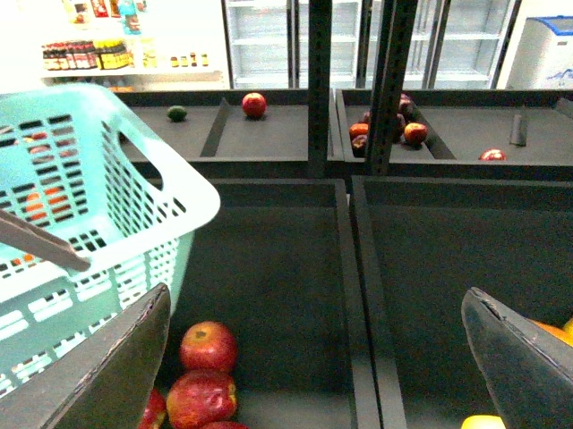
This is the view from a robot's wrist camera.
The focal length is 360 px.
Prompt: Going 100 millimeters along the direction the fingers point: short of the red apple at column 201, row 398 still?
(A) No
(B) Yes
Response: B

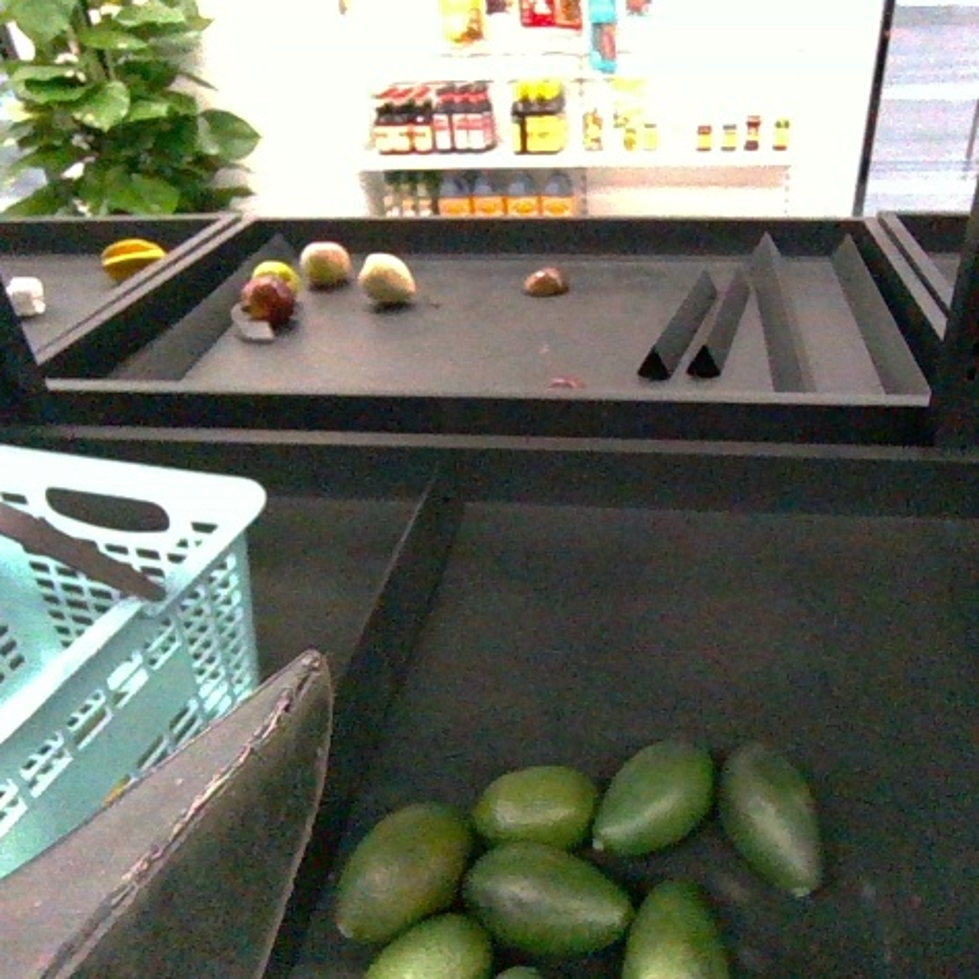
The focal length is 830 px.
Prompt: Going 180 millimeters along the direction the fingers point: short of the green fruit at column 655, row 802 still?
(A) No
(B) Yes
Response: B

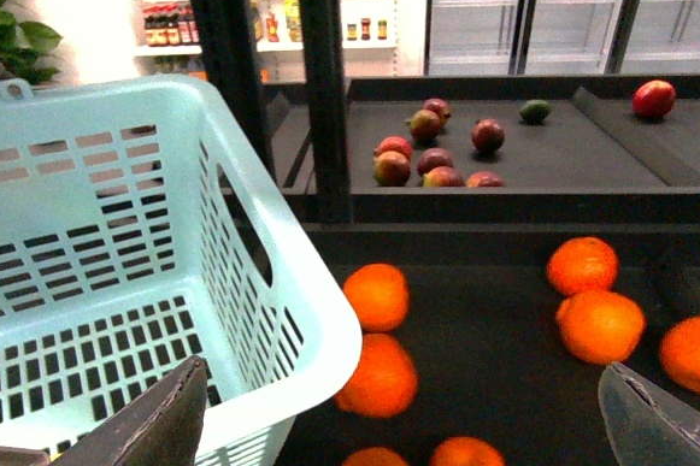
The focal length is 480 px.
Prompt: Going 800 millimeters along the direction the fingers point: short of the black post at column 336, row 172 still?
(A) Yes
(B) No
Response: B

